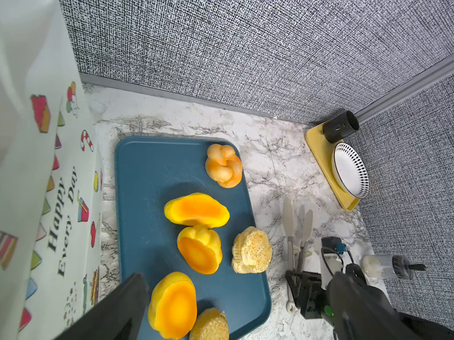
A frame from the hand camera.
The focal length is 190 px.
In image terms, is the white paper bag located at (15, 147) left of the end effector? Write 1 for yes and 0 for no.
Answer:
1
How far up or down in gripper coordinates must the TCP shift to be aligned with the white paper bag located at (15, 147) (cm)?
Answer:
up by 5.7
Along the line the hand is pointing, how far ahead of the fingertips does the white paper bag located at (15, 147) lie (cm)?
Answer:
2.4
